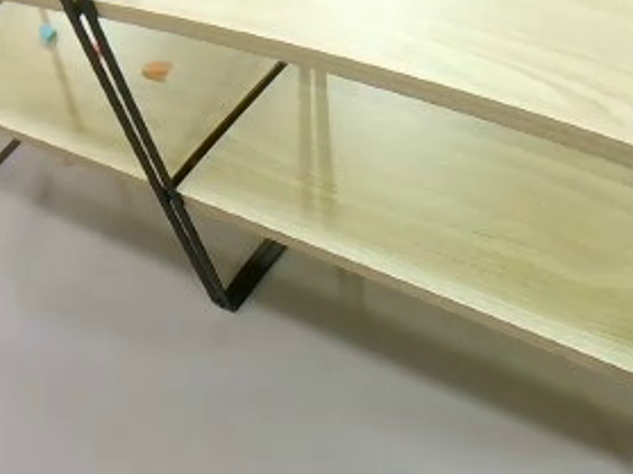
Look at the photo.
What depth does the camera see pixel (x=132, y=19) at?
About 478 mm.

how far away is pixel (x=289, y=452) from the camera in this shot
About 647 mm.

Between pixel (x=305, y=295) and pixel (x=321, y=53), how far is it?
About 364 mm.

Roughly how far is pixel (x=606, y=248) from pixel (x=132, y=19) in the actual scene?
About 336 mm.

In the actual world, pixel (x=91, y=30) is how far from pixel (x=436, y=398)?
About 387 mm.

Do you think pixel (x=91, y=30) or pixel (x=305, y=295) is closer to the camera?
Pixel (x=91, y=30).

Work out how far pixel (x=436, y=398) is from the camera's viewpoint.
About 651 mm.

